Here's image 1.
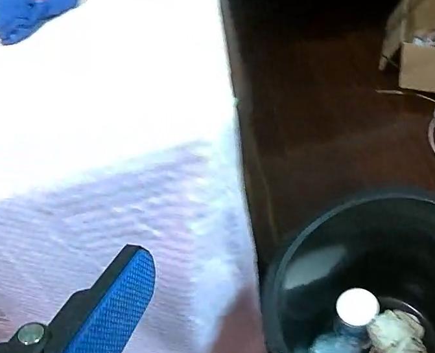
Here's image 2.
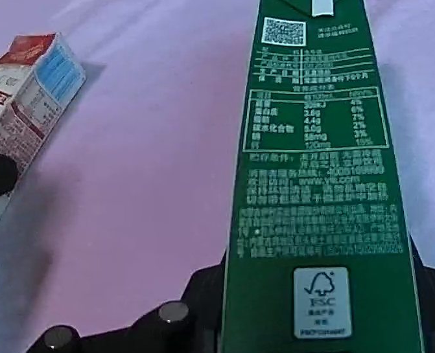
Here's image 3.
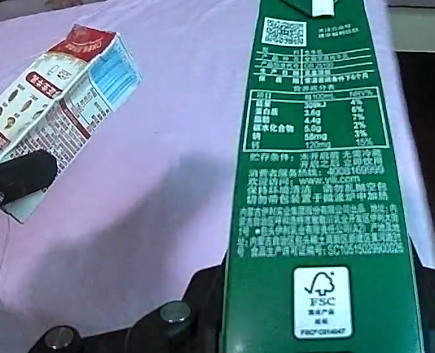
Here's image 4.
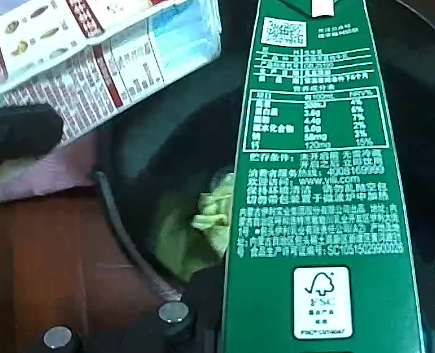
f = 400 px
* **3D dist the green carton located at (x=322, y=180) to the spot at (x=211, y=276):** 1.4 inches.
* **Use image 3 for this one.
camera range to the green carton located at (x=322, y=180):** 3.3 inches.
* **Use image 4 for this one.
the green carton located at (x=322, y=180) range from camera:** 3.4 inches.
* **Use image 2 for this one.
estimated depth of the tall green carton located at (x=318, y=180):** 3.3 inches.
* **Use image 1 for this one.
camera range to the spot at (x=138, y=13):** 13.1 inches.
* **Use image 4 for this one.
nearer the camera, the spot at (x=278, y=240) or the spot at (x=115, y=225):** The spot at (x=278, y=240).
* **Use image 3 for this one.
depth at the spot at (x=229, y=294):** 3.1 inches.
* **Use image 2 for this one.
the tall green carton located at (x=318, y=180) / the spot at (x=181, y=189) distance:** 3.4 inches.
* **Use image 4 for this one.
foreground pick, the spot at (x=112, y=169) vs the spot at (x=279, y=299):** The spot at (x=279, y=299).
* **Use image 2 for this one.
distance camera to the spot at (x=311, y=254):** 3.0 inches.
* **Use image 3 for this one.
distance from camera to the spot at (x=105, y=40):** 8.0 inches.
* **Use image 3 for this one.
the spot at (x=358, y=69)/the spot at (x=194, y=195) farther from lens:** The spot at (x=194, y=195).
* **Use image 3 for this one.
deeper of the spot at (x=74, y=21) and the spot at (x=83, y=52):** The spot at (x=74, y=21).
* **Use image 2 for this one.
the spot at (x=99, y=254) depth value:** 6.2 inches.
